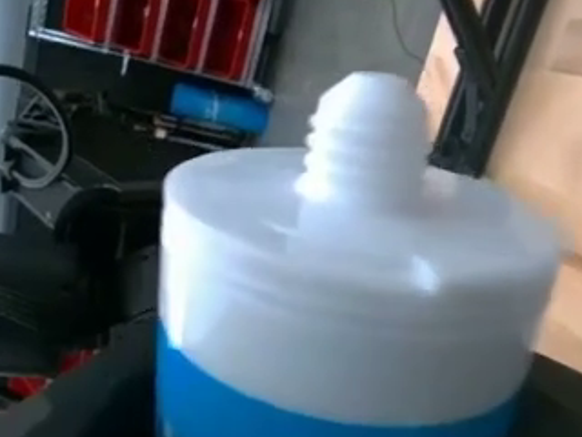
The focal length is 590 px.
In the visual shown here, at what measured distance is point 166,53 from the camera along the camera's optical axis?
4.151 meters

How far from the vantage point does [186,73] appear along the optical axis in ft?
13.907

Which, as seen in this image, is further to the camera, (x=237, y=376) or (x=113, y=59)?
(x=113, y=59)

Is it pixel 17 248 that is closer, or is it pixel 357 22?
pixel 17 248

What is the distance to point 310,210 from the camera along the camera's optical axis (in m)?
0.067

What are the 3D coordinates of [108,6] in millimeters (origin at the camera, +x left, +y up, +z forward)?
(1242, 1433, 3970)

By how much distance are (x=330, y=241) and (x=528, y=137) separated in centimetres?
54.5

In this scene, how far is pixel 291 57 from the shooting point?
4122 millimetres

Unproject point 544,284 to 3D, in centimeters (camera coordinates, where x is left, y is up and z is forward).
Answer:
(-2.7, -0.7, 6.4)

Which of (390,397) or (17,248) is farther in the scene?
(17,248)

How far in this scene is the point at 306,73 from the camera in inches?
150.56

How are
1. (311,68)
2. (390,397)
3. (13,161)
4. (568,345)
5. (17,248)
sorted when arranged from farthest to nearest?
(311,68)
(568,345)
(13,161)
(17,248)
(390,397)

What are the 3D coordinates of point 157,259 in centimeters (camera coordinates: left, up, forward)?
(5.8, -1.8, 25.1)

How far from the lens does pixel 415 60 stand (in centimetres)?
254.9

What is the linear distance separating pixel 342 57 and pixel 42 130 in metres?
3.039

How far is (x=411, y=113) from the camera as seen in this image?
6.8 cm

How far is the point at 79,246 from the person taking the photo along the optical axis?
244 millimetres

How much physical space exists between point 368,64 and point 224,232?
302.8 centimetres

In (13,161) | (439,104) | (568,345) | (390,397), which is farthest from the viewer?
(439,104)

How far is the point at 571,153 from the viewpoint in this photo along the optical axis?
1.651 feet

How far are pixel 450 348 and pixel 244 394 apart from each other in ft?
0.071

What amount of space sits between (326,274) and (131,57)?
438.7 cm
